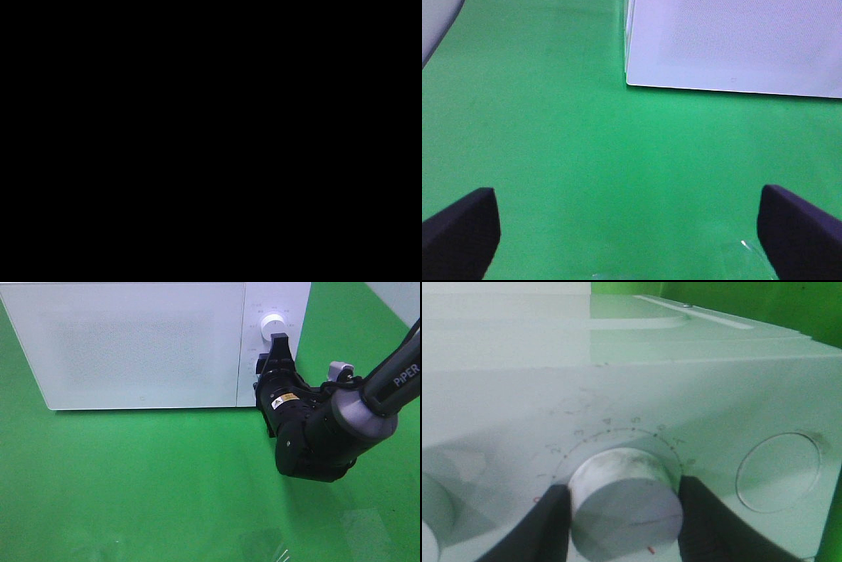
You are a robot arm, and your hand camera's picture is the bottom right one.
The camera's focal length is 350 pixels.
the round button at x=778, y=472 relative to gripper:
60 millimeters right, 6 millimeters up, 14 millimeters forward
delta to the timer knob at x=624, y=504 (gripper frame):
2 millimeters right, 10 millimeters up, 11 millimeters back
